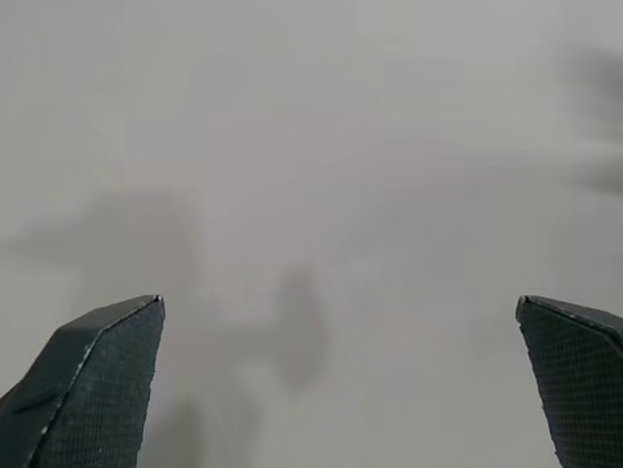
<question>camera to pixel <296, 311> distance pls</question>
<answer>Approximately 22.6 cm.</answer>
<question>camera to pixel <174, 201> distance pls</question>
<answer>Approximately 25.3 cm.</answer>
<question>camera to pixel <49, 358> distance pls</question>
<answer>Approximately 6.9 cm.</answer>
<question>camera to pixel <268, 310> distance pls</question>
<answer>Approximately 22.6 cm.</answer>
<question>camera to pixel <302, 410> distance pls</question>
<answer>Approximately 19.9 cm.</answer>
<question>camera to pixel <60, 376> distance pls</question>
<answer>Approximately 6.6 cm.</answer>
